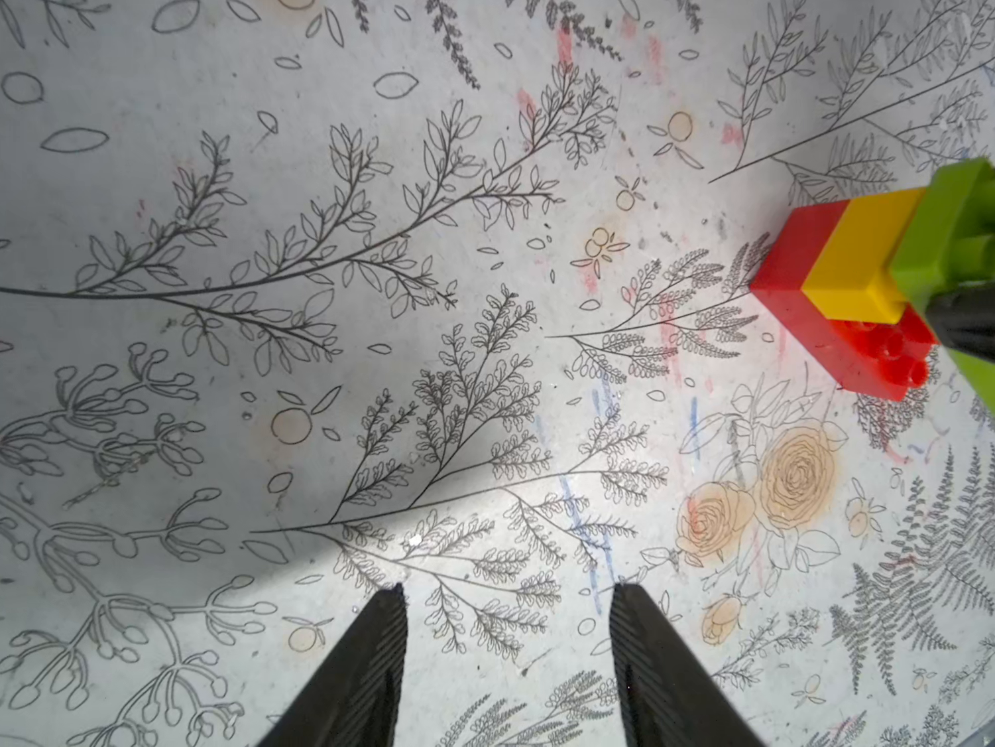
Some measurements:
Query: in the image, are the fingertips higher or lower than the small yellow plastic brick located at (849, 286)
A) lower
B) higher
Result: A
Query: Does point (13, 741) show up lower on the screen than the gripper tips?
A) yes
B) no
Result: A
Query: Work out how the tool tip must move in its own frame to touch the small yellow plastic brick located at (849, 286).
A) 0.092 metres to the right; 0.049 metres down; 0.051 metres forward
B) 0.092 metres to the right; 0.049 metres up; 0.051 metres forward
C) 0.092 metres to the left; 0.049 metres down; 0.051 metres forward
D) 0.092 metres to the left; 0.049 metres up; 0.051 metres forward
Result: B
